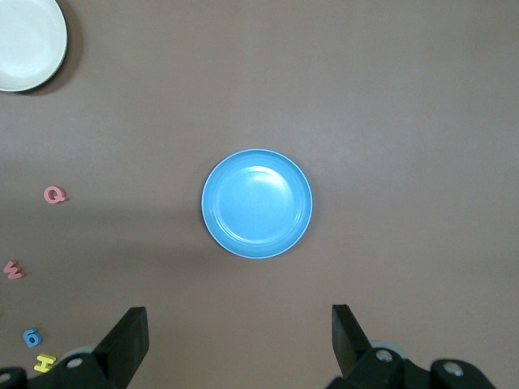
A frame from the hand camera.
### how far forward along the gripper's axis is the blue plate at pixel [256, 194] relative to the finger tips
No need to be exact.
It's 42cm.

### Does the direction the gripper faces take it within 2.5cm of the blue plate at pixel [256, 194]?
yes

